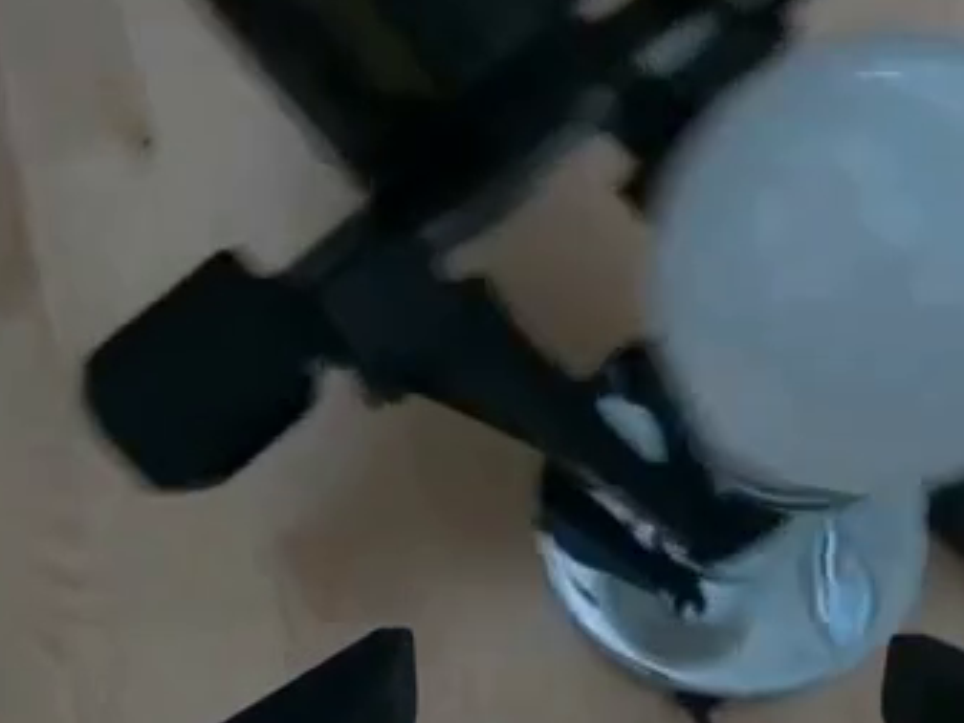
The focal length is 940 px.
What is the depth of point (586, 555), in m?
0.22
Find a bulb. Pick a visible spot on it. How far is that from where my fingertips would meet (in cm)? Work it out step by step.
Where the fingertips would meet: pixel (652, 660), depth ≈ 10.9 cm
Bulb: pixel (882, 285), depth ≈ 12.0 cm
Ahead = object depth - fingertip depth = 12.0 - 10.9 = 1.1 cm
Right of the fingertips ≈ 3.1 cm
Down from the fingertips ≈ -4.6 cm
Straight-line distance = sqrt(ahead^2 + right^2 + down^2) = sqrt(1.1^2 + 3.1^2 + (-4.6)^2) = 5.7 cm
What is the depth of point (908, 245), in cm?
11.8
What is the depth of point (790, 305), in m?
0.12
